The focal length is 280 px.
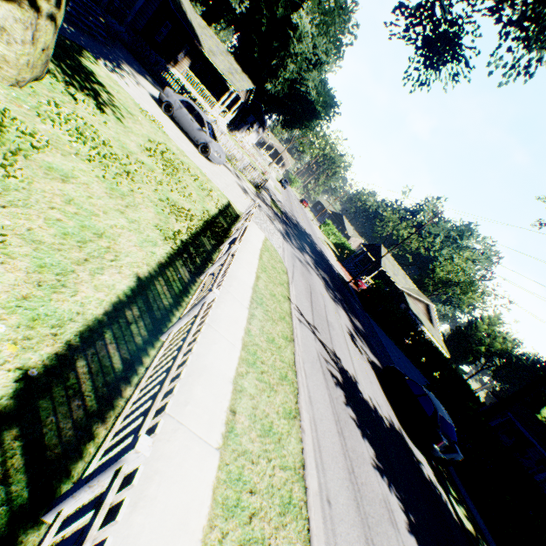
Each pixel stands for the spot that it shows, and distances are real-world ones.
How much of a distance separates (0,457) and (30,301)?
1.71 meters

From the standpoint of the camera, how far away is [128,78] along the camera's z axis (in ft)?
48.7

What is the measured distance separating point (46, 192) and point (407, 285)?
4805 centimetres

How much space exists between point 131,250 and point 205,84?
137 feet

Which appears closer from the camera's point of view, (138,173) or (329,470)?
(329,470)

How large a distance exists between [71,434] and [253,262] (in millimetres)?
8227

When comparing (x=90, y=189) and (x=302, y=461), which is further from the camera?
(x=90, y=189)

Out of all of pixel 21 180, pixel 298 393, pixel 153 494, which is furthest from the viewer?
pixel 298 393

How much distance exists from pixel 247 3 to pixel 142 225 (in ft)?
126

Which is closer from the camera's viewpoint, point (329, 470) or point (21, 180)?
point (21, 180)

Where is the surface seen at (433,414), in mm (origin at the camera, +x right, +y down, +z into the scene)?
(6936, 6139, 12161)

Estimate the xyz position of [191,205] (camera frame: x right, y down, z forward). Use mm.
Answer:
(-2869, -2355, 9722)

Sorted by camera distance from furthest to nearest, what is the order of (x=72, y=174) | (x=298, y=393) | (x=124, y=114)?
(x=124, y=114) → (x=298, y=393) → (x=72, y=174)

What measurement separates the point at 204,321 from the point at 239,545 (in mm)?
2660

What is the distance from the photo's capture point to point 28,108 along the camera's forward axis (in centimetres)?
583

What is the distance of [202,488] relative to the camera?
343 cm

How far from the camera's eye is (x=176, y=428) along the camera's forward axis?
145 inches

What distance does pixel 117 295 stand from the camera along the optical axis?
4486 millimetres

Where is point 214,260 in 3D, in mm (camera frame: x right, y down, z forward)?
(-1628, -345, 7751)

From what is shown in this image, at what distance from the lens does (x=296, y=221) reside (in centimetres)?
3418

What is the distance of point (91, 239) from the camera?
4862mm

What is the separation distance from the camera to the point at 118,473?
1963mm

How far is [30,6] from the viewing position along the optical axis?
5595 mm
